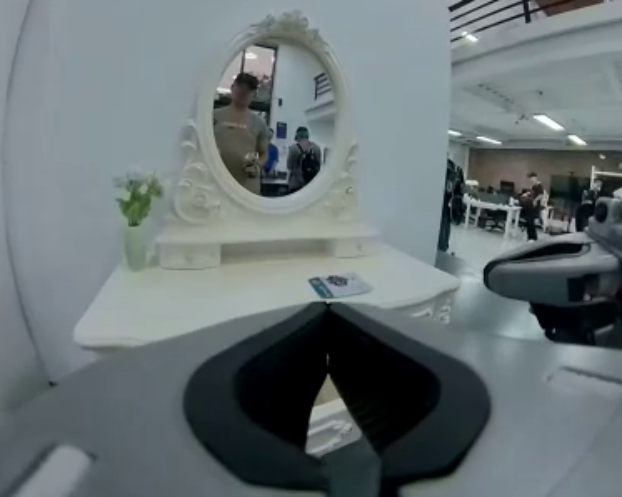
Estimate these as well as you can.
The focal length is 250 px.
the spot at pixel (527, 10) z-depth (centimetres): 152.3
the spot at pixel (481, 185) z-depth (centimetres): 504.8
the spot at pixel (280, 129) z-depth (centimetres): 83.4
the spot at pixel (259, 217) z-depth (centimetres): 86.7
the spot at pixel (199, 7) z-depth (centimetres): 55.2
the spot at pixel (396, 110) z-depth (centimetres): 95.4
